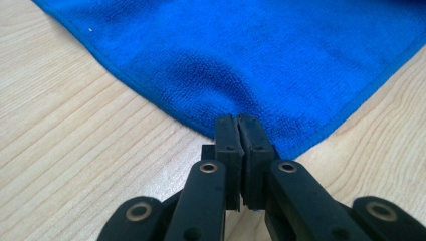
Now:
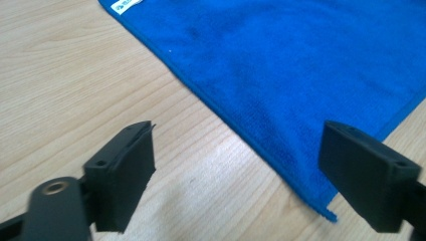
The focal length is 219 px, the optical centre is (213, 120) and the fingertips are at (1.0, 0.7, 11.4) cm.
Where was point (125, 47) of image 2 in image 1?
[53, 46]
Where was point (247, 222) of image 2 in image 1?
out of view
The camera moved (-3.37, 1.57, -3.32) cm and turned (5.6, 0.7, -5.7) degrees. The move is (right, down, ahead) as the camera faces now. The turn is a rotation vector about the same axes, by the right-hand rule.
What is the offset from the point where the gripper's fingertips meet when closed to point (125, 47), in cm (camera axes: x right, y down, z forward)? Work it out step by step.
Match in image 1: (53, 46)
Lens distortion: small
Corrected for the turn = (53, 46) rotated by (-5.6, -0.7, 5.7) degrees = (61, 53)
Parallax in x = 61 − 125 = -64 px
Pixels from centre = 61 − 213 = -152 px
Depth = (focal length × move right − pixels from centre × move ahead) ÷ parallax = (219 × (-3.37) − (-152) × (-3.32)) ÷ (-64) = (-738.03 − 504.64) ÷ (-64) = -1242.67 ÷ (-64) = 19.4 cm
Right of the camera = (x − centre x) × depth ÷ focal length = (125 − 213) × 19.4 ÷ 219 = -7.8 cm
Down from the camera = (y − centre y) × depth ÷ focal length = (47 − 120) × 19.4 ÷ 219 = -6.5 cm
From the fingertips = (right, down, depth) − fingertips = (-7.8, -6.5, 19.4) − (1.0, 0.7, 11.4) = (-8.8, -7.2, 8.0) cm
Is that point where the fingertips would close? no
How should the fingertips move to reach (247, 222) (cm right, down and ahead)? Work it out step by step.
Match in image 1: out of view, so can't triangulate
Depth ≈ 12.1 cm
Right of the camera = (x − centre x) × depth ÷ focal length = (247 − 213) × 12.1 ÷ 219 = 1.9 cm
Down from the camera = (y − centre y) × depth ÷ focal length = (222 − 120) × 12.1 ÷ 219 = 5.6 cm
From the fingertips = (right, down, depth) − fingertips = (1.9, 5.6, 12.1) − (1.0, 0.7, 11.4) = (0.9, 4.9, 0.7) cm
Is that point where the fingertips would close? no
